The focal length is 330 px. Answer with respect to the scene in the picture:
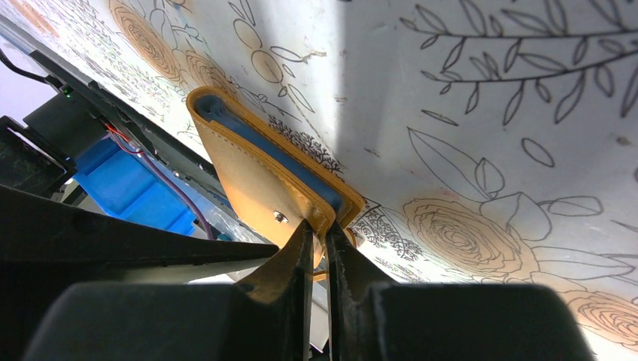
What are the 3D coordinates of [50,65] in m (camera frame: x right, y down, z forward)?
(-0.312, -0.136, 0.369)

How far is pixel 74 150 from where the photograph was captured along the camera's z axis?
0.366m

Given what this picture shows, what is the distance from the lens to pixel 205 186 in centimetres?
33.1

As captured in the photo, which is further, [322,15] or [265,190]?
[265,190]

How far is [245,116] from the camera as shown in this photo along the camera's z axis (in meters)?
0.125

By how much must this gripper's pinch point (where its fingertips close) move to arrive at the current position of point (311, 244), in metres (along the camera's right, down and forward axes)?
(-0.003, 0.005, -0.023)

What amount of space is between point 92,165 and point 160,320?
0.838m

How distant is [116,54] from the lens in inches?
7.13

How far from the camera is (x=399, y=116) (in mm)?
74

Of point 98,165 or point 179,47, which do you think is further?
point 98,165

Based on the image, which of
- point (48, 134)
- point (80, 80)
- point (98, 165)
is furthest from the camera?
point (98, 165)

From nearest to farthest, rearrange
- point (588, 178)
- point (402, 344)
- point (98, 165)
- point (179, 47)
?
point (402, 344)
point (588, 178)
point (179, 47)
point (98, 165)

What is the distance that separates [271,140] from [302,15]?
0.060 meters

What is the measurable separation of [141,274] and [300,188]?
63mm

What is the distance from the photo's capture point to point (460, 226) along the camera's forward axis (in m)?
0.094

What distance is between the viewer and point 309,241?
12.5 cm

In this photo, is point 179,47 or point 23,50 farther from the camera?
point 23,50

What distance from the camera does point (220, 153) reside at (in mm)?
136

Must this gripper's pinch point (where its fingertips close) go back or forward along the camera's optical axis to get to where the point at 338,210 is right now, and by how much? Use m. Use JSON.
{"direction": "back", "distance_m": 0.028}

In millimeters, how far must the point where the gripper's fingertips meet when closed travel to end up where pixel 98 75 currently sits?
241

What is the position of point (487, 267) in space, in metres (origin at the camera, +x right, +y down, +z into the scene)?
(0.052, 0.026, 0.102)

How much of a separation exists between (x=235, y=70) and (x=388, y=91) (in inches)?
2.35

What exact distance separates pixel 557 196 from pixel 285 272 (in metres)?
0.064

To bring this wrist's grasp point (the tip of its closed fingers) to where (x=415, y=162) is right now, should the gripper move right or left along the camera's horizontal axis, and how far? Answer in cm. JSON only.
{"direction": "right", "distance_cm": 2.5}

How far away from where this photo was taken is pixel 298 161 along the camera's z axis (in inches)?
4.84

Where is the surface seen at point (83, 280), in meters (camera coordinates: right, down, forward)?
(-0.073, 0.029, 0.098)
